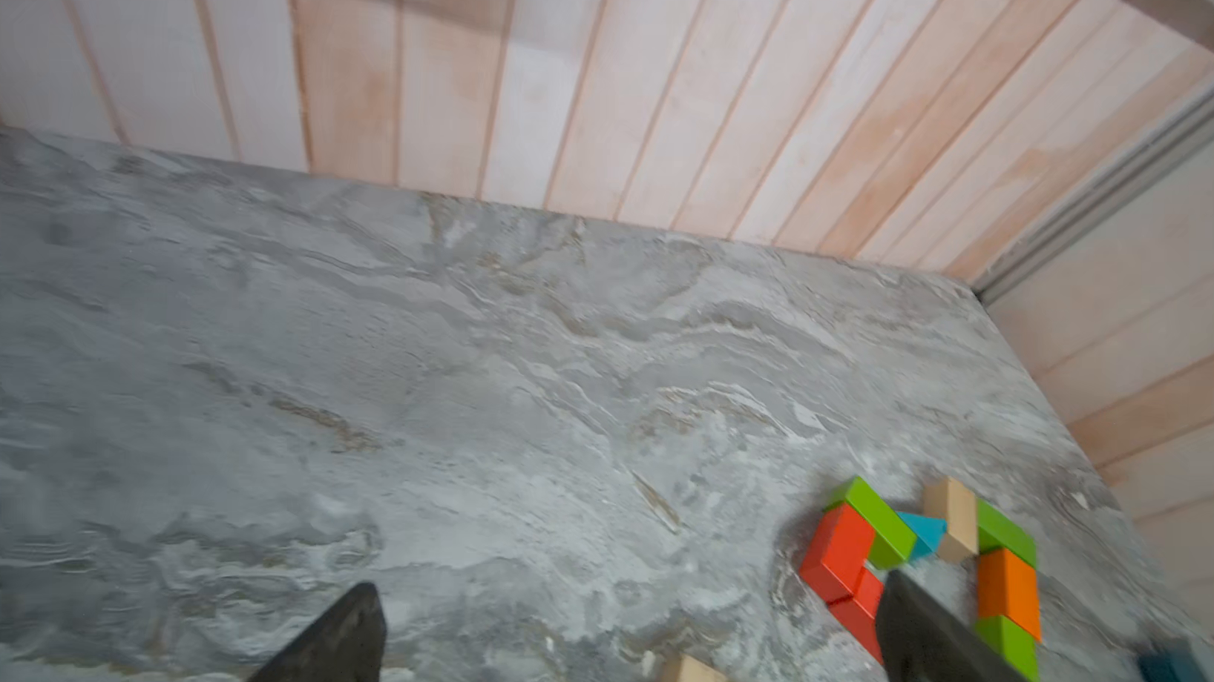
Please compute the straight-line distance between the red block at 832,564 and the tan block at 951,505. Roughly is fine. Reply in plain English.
A string stretched from the red block at 832,564 to the tan block at 951,505 would measure 15 cm.
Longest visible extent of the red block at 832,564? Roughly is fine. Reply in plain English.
Based on the photo, the length of the red block at 832,564 is estimated at 6 cm.
